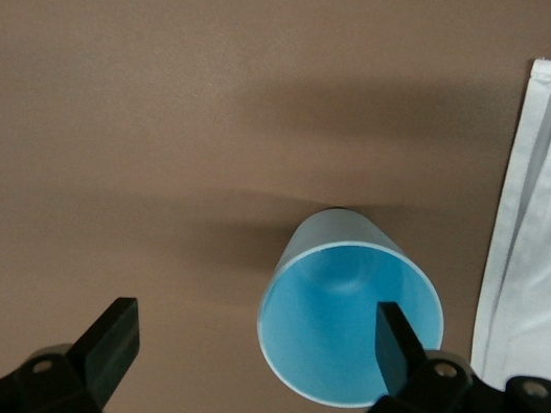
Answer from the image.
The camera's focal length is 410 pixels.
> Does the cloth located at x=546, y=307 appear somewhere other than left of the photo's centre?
yes
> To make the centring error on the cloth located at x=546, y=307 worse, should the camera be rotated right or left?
left
